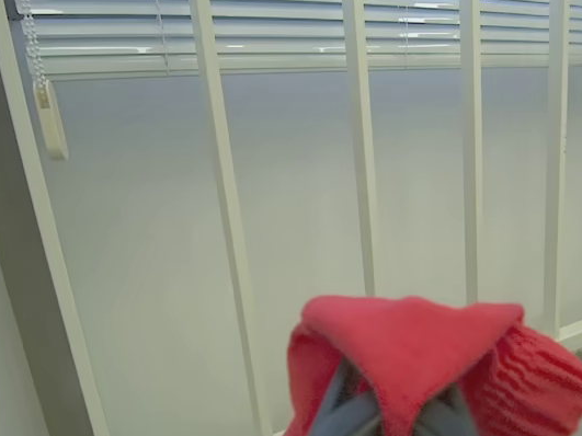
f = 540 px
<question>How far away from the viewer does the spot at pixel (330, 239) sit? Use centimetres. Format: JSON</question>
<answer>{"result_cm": 83.7}</answer>
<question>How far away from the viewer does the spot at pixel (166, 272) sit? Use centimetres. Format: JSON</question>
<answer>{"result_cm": 76.1}</answer>
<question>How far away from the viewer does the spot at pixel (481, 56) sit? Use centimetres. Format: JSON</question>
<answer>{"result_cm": 81.1}</answer>
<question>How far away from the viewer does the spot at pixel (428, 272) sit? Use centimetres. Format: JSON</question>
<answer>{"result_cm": 88.1}</answer>
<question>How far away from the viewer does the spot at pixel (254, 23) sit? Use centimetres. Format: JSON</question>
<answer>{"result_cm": 70.3}</answer>
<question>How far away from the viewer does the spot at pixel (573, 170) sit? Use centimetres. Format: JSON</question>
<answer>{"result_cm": 93.8}</answer>
